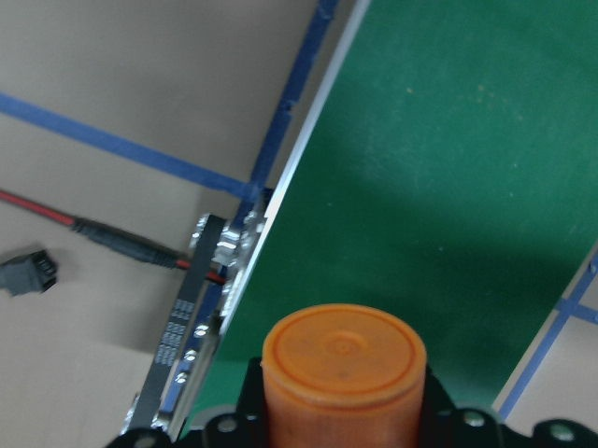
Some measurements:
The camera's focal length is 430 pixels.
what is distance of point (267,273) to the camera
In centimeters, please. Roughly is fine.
19
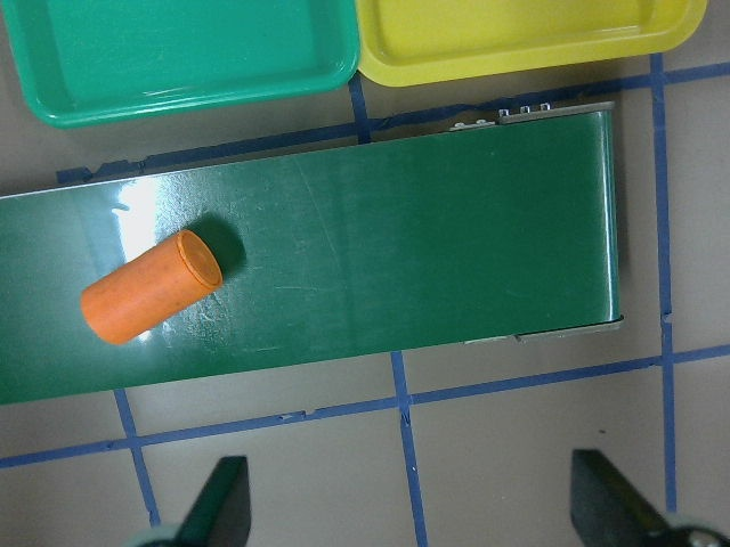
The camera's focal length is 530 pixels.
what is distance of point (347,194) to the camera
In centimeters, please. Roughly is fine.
36
